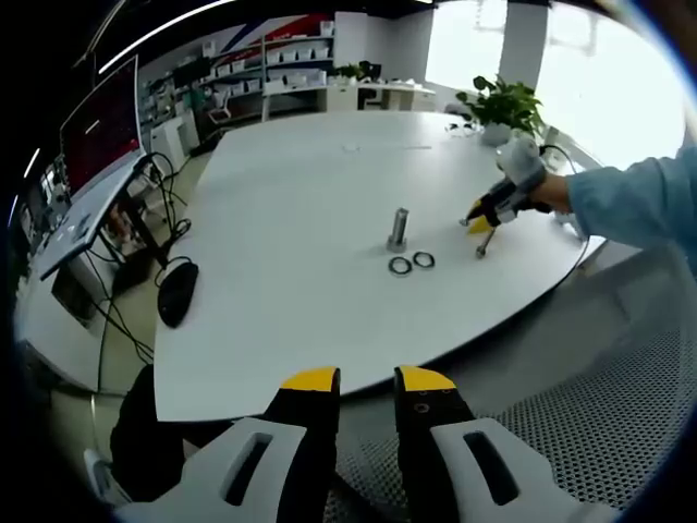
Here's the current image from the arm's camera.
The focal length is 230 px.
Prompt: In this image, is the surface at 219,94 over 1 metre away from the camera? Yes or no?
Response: Yes.

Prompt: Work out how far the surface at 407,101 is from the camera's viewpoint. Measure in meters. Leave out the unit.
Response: 2.864

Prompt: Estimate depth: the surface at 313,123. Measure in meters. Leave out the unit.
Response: 0.856

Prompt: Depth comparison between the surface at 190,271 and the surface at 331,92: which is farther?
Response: surface at 331,92

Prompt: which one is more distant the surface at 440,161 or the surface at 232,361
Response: surface at 440,161

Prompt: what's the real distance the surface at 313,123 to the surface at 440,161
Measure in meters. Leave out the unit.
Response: 0.596

